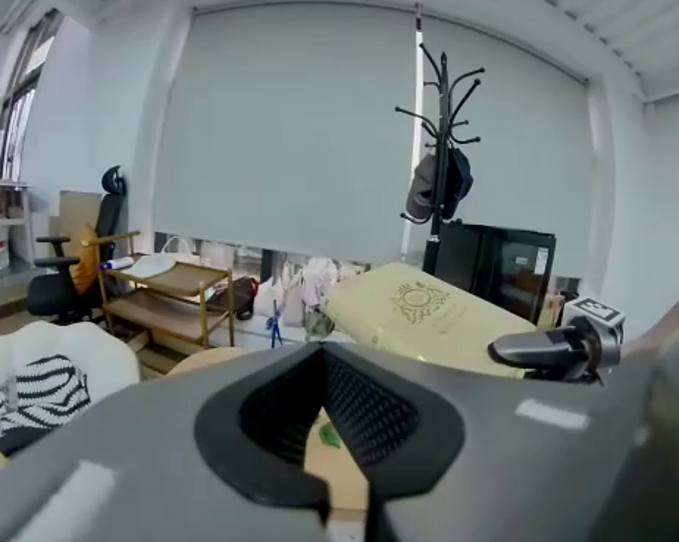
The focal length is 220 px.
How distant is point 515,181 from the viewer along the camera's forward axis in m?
1.192

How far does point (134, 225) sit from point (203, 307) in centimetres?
98.8

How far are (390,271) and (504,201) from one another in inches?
55.47

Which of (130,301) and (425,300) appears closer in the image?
(425,300)

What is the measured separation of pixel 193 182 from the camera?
1194mm

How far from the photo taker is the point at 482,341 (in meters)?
0.219

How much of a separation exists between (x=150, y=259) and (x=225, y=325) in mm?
524

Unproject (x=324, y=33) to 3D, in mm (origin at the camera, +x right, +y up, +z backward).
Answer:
(-75, 1525, -938)

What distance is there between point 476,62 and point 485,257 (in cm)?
144.2

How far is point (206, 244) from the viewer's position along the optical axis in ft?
5.576

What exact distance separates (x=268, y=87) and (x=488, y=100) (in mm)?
1457

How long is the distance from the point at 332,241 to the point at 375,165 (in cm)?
51.9

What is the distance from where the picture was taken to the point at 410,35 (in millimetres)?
945

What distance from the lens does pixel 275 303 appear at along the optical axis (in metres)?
1.219

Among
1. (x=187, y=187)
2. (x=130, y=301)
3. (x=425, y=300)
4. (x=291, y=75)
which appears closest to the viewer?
(x=425, y=300)

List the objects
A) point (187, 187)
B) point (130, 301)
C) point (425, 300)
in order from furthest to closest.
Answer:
point (187, 187)
point (130, 301)
point (425, 300)

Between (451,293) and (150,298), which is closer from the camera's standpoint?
(451,293)

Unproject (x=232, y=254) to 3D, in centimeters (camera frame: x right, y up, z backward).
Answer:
(-89.5, 11.9, -174.2)

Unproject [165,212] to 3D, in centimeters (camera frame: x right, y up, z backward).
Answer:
(-120.8, 37.1, -124.2)

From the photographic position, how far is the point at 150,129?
3.267 feet

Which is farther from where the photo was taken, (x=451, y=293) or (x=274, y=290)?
(x=274, y=290)

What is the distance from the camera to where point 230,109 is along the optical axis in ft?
3.519

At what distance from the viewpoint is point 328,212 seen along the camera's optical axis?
125.5 cm
